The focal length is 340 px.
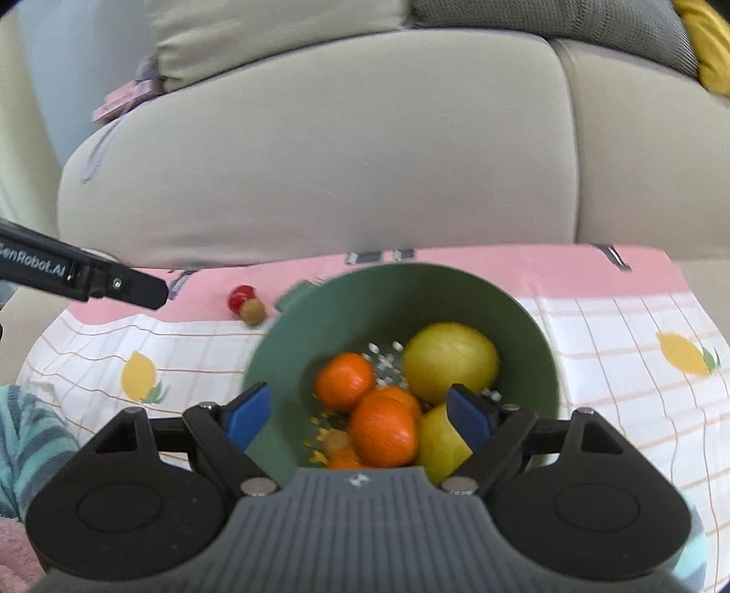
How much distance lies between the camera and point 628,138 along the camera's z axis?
0.30m

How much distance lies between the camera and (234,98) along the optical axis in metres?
0.38

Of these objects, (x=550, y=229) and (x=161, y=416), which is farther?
(x=550, y=229)

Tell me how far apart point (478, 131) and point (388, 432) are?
341 millimetres

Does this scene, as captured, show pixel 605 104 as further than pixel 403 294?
Yes

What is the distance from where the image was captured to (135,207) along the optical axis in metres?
0.45

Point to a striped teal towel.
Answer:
[32, 438]

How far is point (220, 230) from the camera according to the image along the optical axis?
0.45 metres

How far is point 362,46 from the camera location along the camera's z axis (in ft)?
1.11

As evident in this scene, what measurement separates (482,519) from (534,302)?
0.959ft

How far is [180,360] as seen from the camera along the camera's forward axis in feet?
1.09

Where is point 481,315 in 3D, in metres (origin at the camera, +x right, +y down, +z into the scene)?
(0.083, 0.006, 0.229)

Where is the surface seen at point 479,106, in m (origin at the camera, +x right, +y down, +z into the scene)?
(0.137, -0.233, 0.334)

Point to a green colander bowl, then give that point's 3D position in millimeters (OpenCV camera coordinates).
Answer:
(402, 297), at (31, -7, 263)

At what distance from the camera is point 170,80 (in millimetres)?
410

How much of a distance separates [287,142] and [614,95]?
0.43 metres

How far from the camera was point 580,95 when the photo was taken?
0.30m

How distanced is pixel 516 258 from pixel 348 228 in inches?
8.04

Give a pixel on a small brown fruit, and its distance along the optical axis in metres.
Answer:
[335, 440], 0.225 metres
